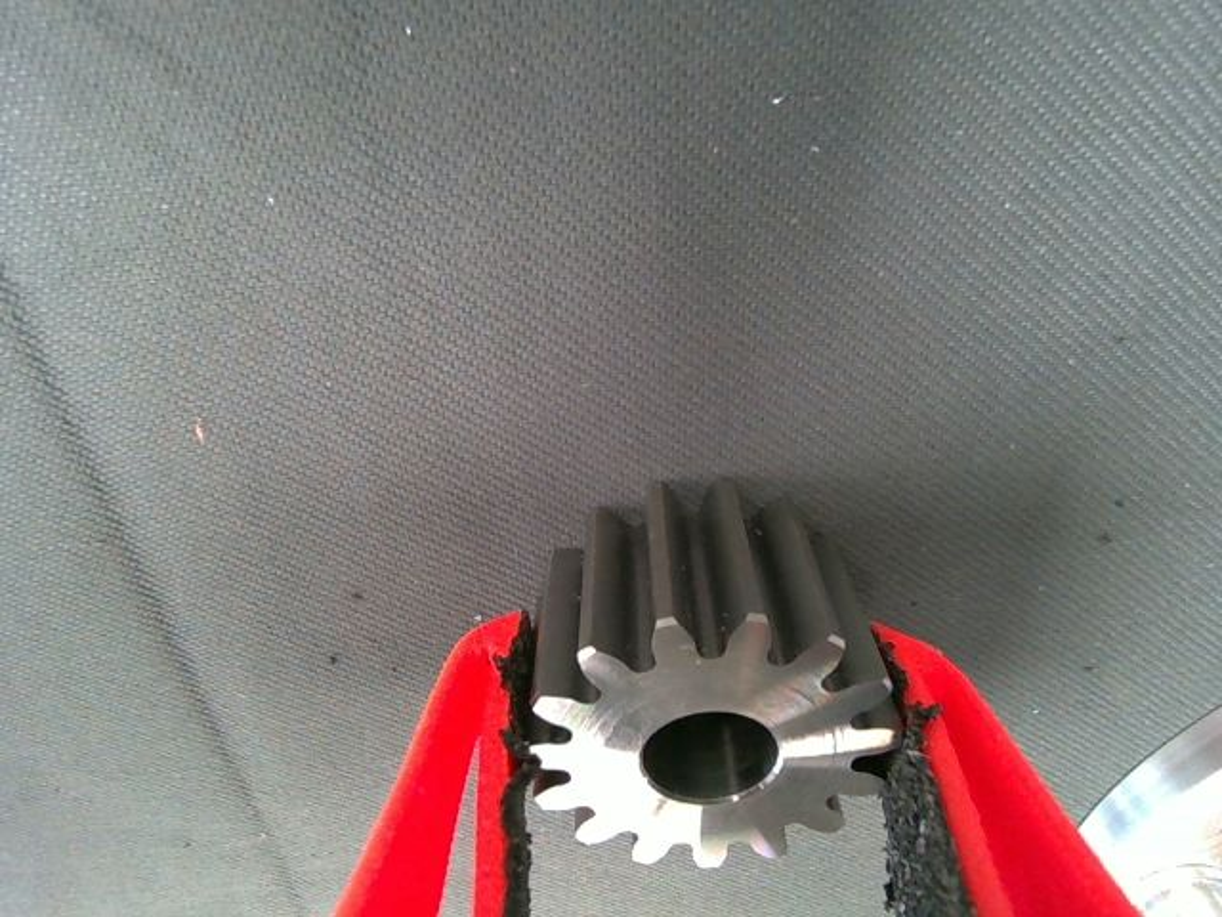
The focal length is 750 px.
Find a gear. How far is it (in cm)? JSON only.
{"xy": [711, 698], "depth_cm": 7.5}
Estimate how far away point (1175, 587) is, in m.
0.100
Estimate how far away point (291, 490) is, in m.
0.089
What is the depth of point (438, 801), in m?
0.066
